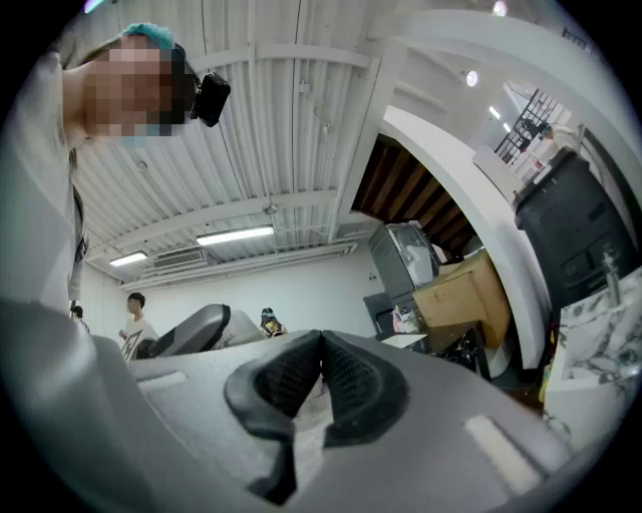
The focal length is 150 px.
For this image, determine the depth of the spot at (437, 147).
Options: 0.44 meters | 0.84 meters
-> 0.84 meters
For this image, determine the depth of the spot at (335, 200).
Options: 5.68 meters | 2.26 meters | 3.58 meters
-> 2.26 meters
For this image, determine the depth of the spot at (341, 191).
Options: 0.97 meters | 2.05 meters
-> 2.05 meters
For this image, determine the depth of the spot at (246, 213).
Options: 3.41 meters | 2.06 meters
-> 2.06 meters
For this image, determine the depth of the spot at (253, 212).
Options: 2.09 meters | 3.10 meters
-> 2.09 meters
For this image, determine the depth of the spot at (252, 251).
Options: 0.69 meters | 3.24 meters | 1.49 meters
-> 3.24 meters
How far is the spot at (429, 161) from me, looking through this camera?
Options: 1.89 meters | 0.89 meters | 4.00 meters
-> 0.89 meters
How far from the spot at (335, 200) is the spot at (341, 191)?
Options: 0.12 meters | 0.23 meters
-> 0.23 meters
